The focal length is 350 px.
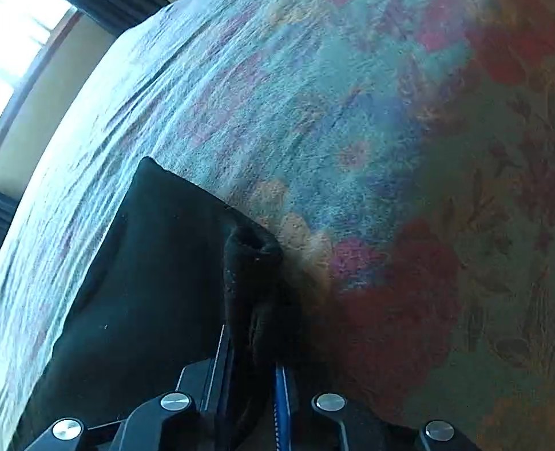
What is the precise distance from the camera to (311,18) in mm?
209

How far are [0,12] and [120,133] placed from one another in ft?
11.113

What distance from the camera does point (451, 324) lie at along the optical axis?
3.56 inches

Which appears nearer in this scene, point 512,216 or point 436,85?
point 512,216

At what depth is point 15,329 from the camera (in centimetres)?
38.9

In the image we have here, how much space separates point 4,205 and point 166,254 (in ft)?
10.863

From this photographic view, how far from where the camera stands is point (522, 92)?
0.100m

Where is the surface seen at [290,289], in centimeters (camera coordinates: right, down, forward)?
(0.5, 2.3, 12.7)

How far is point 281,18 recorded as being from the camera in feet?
0.784

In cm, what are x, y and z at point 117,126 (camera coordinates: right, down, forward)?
(-19.9, -12.7, 40.0)

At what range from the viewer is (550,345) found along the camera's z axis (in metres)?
0.071

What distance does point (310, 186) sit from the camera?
14.2 centimetres

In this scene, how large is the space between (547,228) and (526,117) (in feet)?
0.138

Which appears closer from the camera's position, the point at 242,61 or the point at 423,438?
the point at 423,438

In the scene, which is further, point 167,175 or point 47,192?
point 47,192

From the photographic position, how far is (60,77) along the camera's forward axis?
2511 mm

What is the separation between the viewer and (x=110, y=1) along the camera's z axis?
2.326 meters

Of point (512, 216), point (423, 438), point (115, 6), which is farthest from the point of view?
point (115, 6)

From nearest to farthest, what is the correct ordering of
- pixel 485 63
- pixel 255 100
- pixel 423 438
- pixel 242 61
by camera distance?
pixel 423 438
pixel 485 63
pixel 255 100
pixel 242 61

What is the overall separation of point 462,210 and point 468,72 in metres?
0.060

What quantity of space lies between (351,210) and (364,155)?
0.023 m

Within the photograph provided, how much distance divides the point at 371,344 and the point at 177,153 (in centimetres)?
19.2

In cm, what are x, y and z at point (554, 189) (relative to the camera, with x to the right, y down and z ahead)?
(8.6, -1.2, 8.3)
